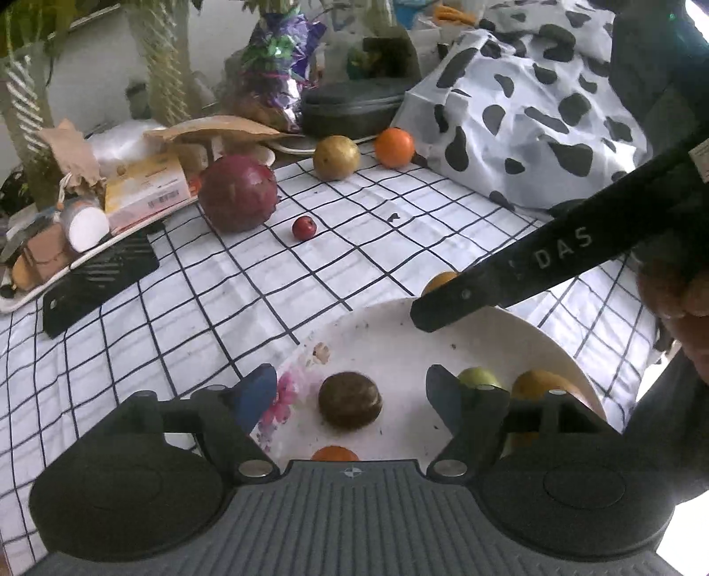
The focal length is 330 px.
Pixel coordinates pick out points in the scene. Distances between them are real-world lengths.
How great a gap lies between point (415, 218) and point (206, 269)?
20.6cm

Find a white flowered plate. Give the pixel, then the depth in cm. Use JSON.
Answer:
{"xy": [399, 346], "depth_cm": 20.4}

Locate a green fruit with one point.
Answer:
(477,378)

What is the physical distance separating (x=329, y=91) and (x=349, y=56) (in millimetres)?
169

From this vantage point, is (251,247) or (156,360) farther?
(251,247)

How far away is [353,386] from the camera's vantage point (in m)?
0.171

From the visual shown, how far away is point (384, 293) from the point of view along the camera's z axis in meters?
0.253

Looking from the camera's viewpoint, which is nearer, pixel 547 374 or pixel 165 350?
pixel 547 374

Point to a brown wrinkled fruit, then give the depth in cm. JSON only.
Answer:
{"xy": [350, 400], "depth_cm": 16.6}

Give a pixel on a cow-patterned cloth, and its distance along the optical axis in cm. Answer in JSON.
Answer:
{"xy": [532, 111], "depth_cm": 36.8}

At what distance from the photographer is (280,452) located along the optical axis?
154mm

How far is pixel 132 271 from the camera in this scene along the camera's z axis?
26.9 centimetres

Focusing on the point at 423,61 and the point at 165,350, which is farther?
the point at 423,61

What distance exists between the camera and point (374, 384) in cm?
17.7

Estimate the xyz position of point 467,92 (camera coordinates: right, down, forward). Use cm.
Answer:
(16.1, -28.0, 37.4)

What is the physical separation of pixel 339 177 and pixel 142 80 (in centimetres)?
66.2

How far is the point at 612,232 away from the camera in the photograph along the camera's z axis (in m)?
0.068

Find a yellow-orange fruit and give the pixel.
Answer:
(543, 384)

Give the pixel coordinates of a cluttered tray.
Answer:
(67, 266)

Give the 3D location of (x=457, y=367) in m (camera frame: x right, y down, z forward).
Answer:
(0.067, 0.046, 0.198)

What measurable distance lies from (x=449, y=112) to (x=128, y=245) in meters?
0.414

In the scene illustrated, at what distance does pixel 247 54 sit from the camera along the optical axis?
1.242ft

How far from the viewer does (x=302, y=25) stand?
0.358m
